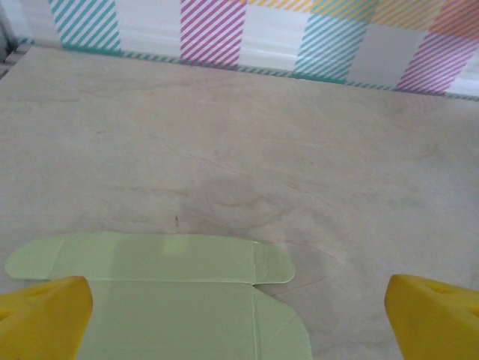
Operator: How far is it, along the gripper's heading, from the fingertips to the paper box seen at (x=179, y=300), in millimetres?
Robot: 79 mm
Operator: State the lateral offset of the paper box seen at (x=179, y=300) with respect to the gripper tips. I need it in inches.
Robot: left by 1.5 in
